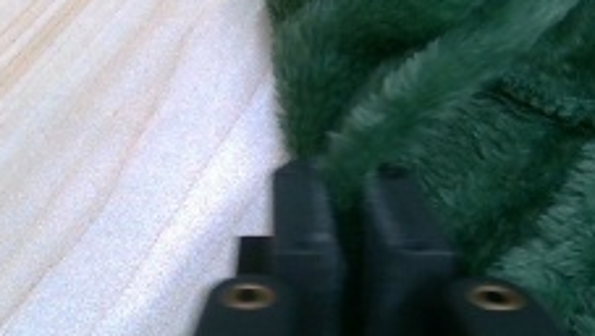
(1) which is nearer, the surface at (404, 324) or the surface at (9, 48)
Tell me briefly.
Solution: Closer: the surface at (404, 324)
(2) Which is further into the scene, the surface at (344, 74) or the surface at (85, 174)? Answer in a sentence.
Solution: The surface at (85, 174) sits farther back.
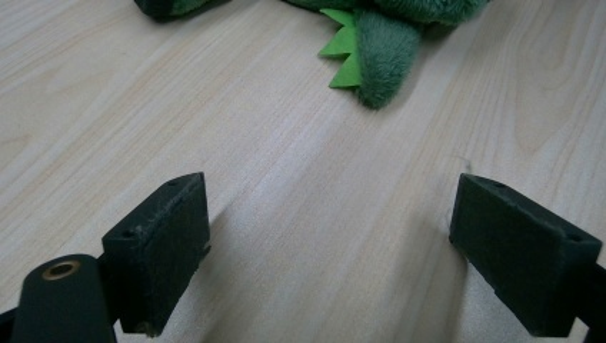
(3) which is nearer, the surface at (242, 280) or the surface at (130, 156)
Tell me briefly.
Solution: Closer: the surface at (242, 280)
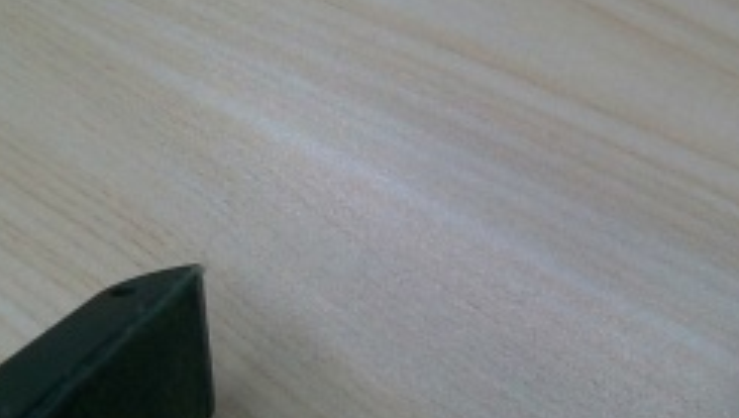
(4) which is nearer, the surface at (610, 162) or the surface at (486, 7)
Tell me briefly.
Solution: Closer: the surface at (610, 162)
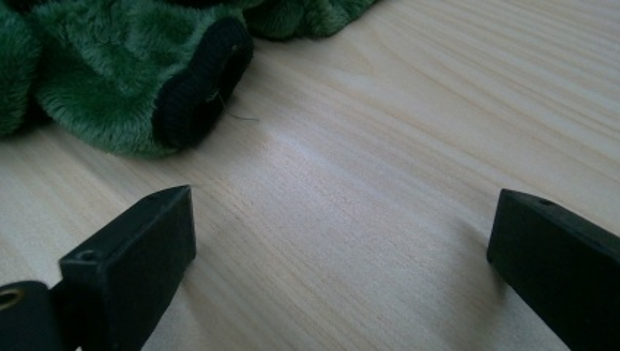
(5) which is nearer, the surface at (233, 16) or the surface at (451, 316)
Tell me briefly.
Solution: Closer: the surface at (451, 316)
